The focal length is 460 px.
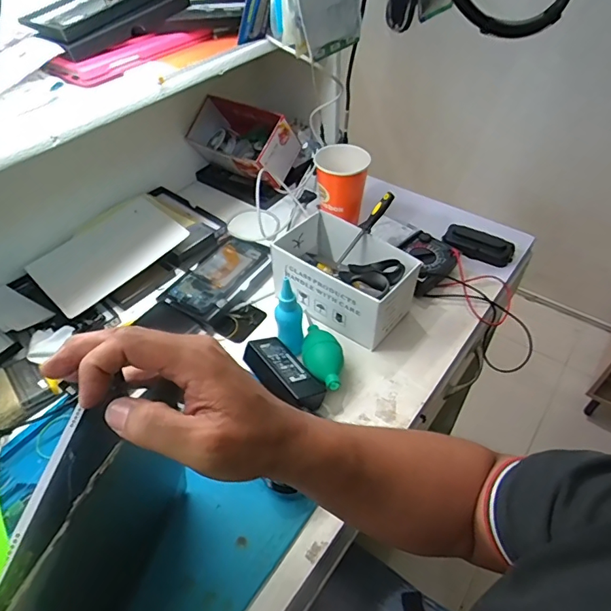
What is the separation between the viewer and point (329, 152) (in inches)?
28.83

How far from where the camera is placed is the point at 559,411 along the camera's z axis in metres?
1.366

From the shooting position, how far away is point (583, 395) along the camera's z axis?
133.6 centimetres

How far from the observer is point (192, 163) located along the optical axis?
2.926 feet

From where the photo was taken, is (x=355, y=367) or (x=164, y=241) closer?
(x=355, y=367)

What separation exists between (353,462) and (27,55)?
55.5cm

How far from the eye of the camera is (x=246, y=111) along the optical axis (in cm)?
81.9

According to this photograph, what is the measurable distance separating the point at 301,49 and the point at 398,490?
17.42 inches

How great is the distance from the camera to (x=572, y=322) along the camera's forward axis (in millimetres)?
1623

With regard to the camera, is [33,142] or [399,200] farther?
[399,200]

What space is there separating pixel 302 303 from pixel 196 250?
20.8 centimetres

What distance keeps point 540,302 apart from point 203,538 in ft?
5.089

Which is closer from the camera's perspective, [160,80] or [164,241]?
[160,80]

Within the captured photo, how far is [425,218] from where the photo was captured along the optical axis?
838 mm

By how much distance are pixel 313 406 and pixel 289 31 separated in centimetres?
41.4

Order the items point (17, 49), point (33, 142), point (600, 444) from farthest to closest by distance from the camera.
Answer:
point (600, 444), point (17, 49), point (33, 142)

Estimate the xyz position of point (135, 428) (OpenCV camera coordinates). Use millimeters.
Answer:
(-92, 66, 246)

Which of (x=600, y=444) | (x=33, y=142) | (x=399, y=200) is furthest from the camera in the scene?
(x=600, y=444)

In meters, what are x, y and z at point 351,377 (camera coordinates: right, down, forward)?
(0.059, 0.092, 0.580)

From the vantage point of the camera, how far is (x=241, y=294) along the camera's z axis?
67.0cm

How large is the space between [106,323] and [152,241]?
0.508 feet

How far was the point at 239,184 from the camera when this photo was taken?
2.863 feet

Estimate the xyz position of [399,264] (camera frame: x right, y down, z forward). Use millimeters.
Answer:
(120, -52, 586)
